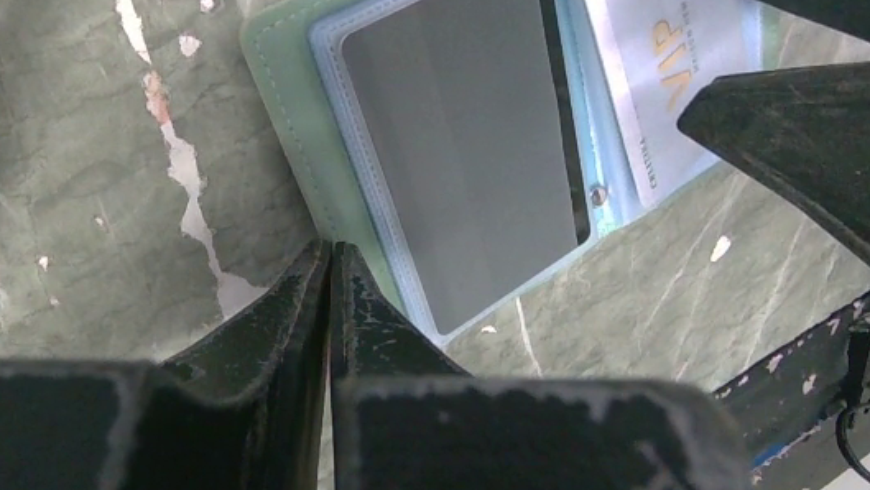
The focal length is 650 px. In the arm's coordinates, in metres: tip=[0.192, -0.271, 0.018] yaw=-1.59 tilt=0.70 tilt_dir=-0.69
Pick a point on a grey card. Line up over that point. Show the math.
Grey card: at (456, 76)
Where the gripper would land: (343, 243)
Offset right in the picture ~ 0.024 m
Offset up in the picture ~ 0.041 m
Picture right, in the arm's axes = (cos(yaw), sin(yaw)) = (cos(-1.59), sin(-1.59)) = (-0.019, -1.000)
Picture up, in the arm's axes = (-sin(yaw), cos(yaw)) = (1.000, -0.019)
Move = offset right * picture right + offset up * picture up = 0.024 * (-0.019, -1.000) + 0.041 * (1.000, -0.019) = (0.041, -0.025) m
Goal = tip + move = (0.192, -0.271) + (0.041, -0.025) = (0.233, -0.296) m
Distance to move = sqrt(0.041**2 + (-0.025)**2) = 0.048 m
Lined up already (within 0.02 m)? 0.048 >= 0.02, so no
